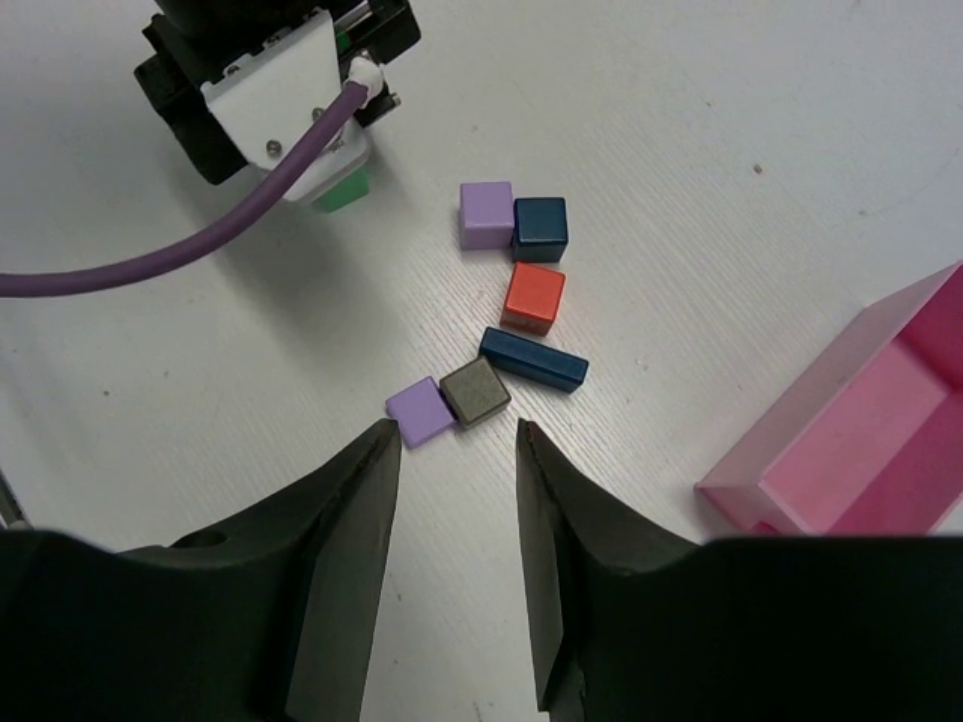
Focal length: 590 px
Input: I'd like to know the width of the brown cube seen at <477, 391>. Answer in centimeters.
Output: 3.1cm
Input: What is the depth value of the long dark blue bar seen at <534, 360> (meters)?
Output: 0.323m
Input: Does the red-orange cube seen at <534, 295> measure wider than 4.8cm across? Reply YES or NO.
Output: NO
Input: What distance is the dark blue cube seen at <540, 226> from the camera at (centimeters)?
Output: 33.8cm
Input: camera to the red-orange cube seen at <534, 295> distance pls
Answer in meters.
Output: 0.328m
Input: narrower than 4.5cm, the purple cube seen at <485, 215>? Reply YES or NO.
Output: YES
